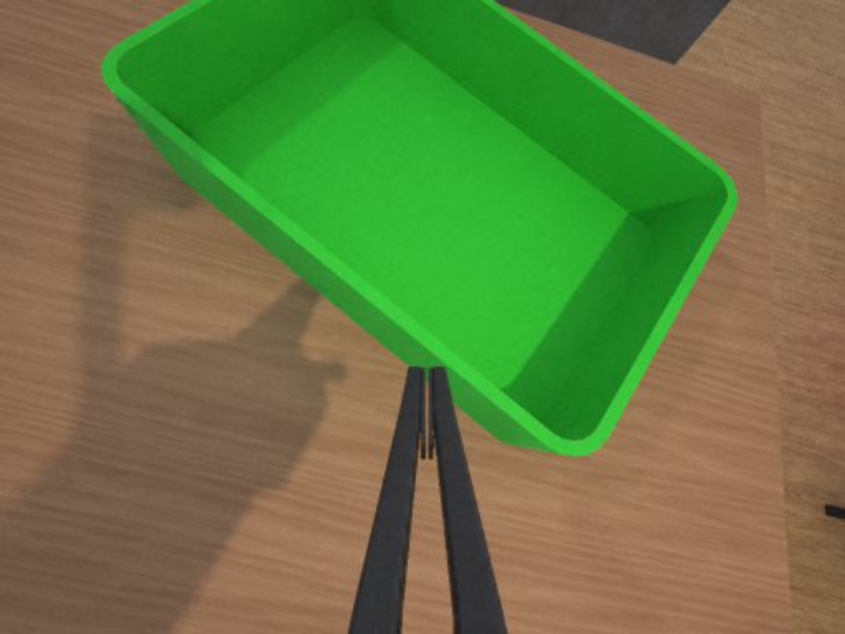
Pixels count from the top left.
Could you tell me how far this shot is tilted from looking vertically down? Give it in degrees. 18°
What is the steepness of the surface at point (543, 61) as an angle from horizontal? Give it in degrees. 90°
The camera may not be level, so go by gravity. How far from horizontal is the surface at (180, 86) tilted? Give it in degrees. 90°
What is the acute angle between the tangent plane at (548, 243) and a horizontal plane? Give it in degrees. 0°
